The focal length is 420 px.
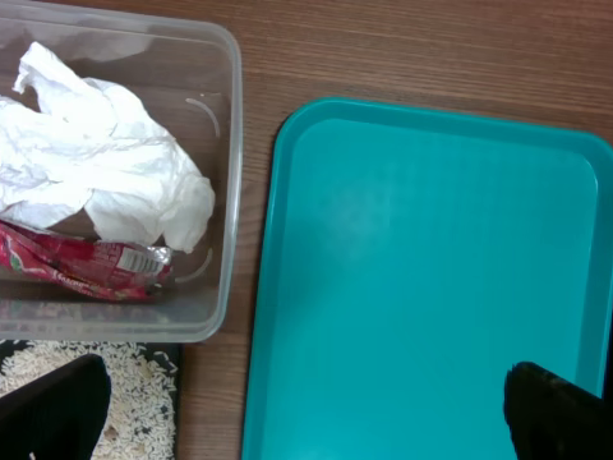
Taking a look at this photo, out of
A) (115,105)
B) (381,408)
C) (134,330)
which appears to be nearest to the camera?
(134,330)

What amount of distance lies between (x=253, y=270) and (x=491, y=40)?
282mm

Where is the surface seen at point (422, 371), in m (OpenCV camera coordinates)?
(0.099, 0.121, 0.353)

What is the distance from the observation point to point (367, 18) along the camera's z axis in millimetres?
343

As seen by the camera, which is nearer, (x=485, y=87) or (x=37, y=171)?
(x=37, y=171)

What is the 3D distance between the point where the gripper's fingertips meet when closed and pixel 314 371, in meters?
0.263

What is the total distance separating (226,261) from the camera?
24.4 cm

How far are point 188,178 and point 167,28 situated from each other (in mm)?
109

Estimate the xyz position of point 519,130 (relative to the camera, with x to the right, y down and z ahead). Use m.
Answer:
(0.178, -0.083, 0.345)

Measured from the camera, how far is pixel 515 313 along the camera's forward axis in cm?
36.0

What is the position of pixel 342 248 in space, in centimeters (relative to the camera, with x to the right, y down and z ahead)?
(3.0, 1.5, 34.4)

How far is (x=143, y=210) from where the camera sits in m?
0.315

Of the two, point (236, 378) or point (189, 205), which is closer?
point (189, 205)

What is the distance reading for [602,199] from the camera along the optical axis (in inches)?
14.20

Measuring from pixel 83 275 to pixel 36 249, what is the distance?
0.037 m

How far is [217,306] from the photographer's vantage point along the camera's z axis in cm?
24.2

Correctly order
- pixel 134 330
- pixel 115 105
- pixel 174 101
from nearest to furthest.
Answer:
pixel 134 330, pixel 115 105, pixel 174 101

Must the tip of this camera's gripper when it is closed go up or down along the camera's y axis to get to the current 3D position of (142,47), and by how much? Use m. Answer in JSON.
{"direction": "up", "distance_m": 0.148}

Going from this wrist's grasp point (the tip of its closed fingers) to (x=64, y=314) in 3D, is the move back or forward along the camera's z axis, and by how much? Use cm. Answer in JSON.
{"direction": "forward", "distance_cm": 17.1}

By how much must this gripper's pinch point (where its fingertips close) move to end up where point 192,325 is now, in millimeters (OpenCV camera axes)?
(-67, 22, 148)

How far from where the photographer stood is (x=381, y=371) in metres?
0.349

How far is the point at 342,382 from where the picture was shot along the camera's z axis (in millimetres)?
347

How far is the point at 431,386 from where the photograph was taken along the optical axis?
0.354 meters

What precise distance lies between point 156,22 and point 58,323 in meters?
0.183

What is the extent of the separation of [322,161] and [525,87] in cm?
19.1

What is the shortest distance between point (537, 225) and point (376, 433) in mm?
227

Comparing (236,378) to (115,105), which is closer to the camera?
(115,105)
